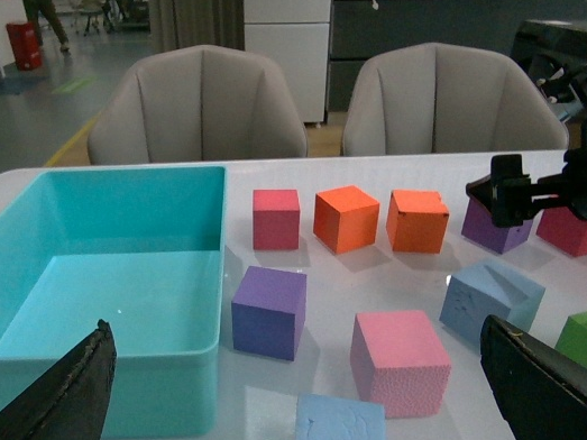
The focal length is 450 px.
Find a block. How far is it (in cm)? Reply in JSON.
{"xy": [400, 363], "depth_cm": 33.6}
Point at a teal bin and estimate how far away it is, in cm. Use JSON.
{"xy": [118, 247], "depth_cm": 60.1}
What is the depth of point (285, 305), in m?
0.397
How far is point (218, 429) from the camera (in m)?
0.365
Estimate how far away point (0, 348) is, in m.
0.444
